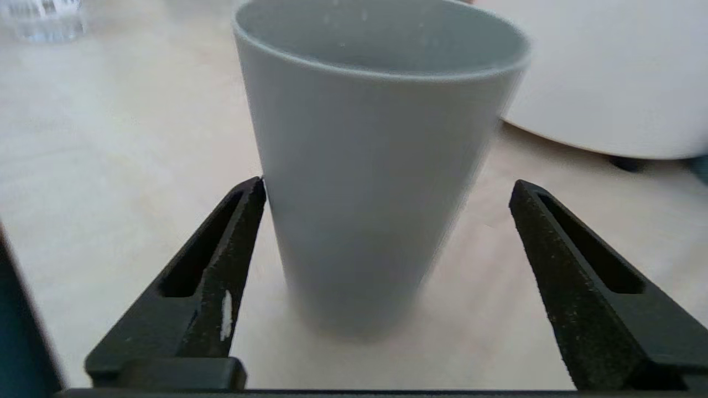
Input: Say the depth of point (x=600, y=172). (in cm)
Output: Around 26.2 cm.
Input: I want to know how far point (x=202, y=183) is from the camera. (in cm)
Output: Around 22.4 cm.
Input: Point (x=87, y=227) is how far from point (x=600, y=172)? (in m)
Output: Around 0.332 m.
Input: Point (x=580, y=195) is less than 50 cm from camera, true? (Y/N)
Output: Y.
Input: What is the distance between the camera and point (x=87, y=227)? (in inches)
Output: Around 7.5 in.
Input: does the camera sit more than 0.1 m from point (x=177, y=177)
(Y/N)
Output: Y.
